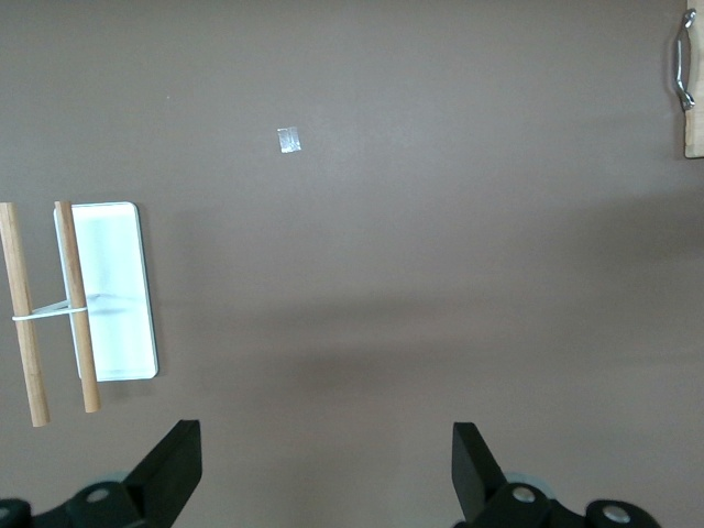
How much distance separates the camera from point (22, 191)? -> approximately 55.6 centimetres
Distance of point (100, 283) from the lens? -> approximately 56.9 centimetres
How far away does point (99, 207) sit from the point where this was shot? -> approximately 55.5 centimetres
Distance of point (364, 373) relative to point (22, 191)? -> approximately 51.5 centimetres
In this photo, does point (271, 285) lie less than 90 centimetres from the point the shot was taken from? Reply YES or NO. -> YES
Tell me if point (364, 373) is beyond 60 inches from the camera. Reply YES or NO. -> NO
